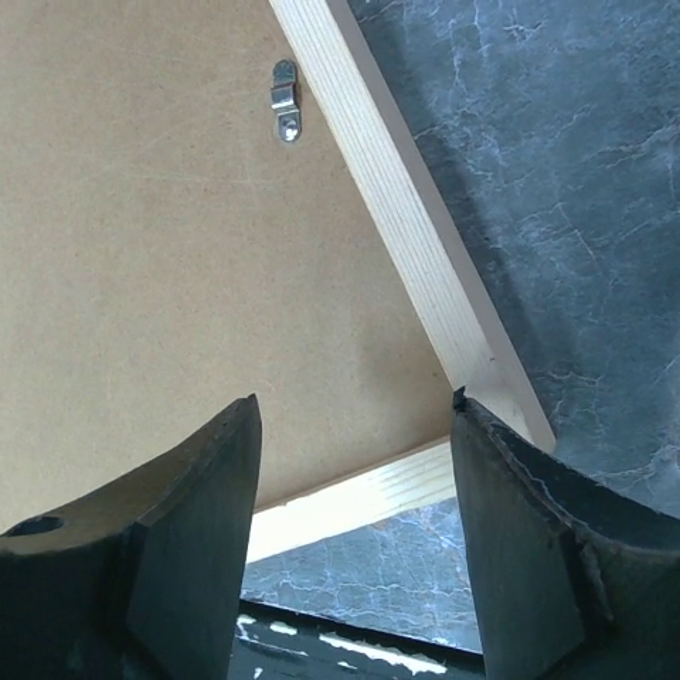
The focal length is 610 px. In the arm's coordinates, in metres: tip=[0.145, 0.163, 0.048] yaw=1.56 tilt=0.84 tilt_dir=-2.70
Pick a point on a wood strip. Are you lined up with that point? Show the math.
Wood strip: pixel (454, 305)
Going straight down, the gripper lands at: (412, 379)
Error right in the picture: about 0.016 m
Error up in the picture: about 0.024 m
Picture right, in the arm's axes = (cos(yaw), sin(yaw)) = (cos(1.56), sin(1.56)) = (0.011, 1.000)
Picture up, in the arm's axes = (-sin(yaw), cos(yaw)) = (-1.000, 0.011)
Move = error right * picture right + error up * picture up = 0.016 * (0.011, 1.000) + 0.024 * (-1.000, 0.011) = (-0.024, 0.016) m
New position = tip + move = (0.145, 0.163) + (-0.024, 0.016) = (0.121, 0.179) m
Distance to move = sqrt((-0.024)^2 + 0.016^2) = 0.029 m
Lined up (within 0.02 m)? 0.029 >= 0.02, so no
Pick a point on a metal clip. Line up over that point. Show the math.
Metal clip: pixel (286, 109)
Going straight down, the gripper lands at: (412, 379)
Error right in the picture: about -0.042 m
Error up in the picture: about 0.082 m
Picture right, in the arm's axes = (cos(yaw), sin(yaw)) = (cos(1.56), sin(1.56)) = (0.011, 1.000)
Picture up, in the arm's axes = (-sin(yaw), cos(yaw)) = (-1.000, 0.011)
Move = error right * picture right + error up * picture up = -0.042 * (0.011, 1.000) + 0.082 * (-1.000, 0.011) = (-0.082, -0.041) m
New position = tip + move = (0.145, 0.163) + (-0.082, -0.041) = (0.063, 0.122) m
Distance to move = sqrt((-0.082)^2 + (-0.041)^2) = 0.092 m
Lined up before the move (within 0.02 m)? 0.092 >= 0.02, so no
